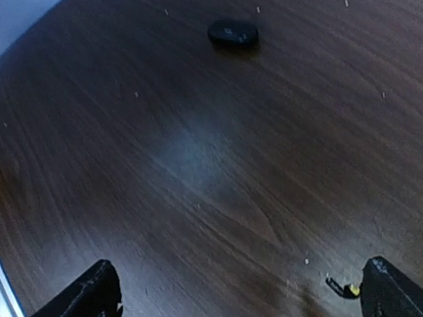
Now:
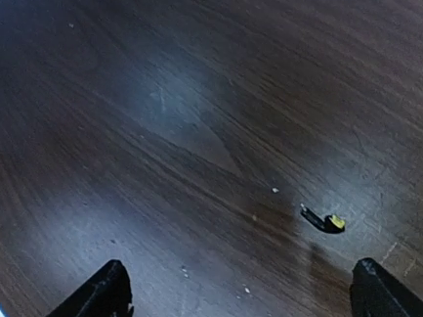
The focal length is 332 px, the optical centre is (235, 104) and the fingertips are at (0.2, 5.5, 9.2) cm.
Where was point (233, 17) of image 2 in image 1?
[284, 114]
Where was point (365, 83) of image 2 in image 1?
[387, 182]
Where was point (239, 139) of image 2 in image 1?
[282, 218]
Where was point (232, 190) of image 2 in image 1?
[272, 258]
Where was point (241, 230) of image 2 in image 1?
[276, 290]
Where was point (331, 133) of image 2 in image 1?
[356, 220]
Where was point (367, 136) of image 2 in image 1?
[384, 224]
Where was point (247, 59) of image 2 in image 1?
[294, 153]
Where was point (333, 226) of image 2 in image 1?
[351, 293]
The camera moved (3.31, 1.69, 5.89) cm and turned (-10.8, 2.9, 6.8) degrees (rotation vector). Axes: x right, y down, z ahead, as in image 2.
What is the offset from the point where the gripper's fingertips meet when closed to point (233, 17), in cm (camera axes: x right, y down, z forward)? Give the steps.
Same point in image 1: (284, 114)
Lens distortion: small
Corrected for the turn = (284, 114) rotated by (10.8, -2.9, -6.8) degrees = (265, 46)
Shift in x = 265 - 233 = 32 px
Pixels from centre = 265 - 235 = 30 px
Depth = (focal length * move right - pixels from centre * move ahead) / shift = (332 * 3.31 - 30 * 5.89) / 32 = (1098.92 - 176.7) / 32 = 922.22 / 32 = 28.8 cm
Right of the camera: about -0.1 cm
Down from the camera: about -7.8 cm
From the fingertips = (right, down, depth) - fingertips = (-0.1, -7.8, 28.8) - (0.2, 5.5, 9.2) = (-0.3, -13.3, 19.6) cm
If I closed now, would that point be between the fingertips? no
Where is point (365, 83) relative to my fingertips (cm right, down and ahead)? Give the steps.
Same point in image 1: (387, 182)
Lens distortion: too large to triangulate
Depth: about 24.0 cm
Right of the camera: about 10.0 cm
Down from the camera: about -1.6 cm
From the fingertips = (right, down, depth) - fingertips = (10.0, -1.6, 24.0) - (0.2, 5.5, 9.2) = (9.8, -7.1, 14.8) cm
If I closed now, would that point be between the fingertips? no
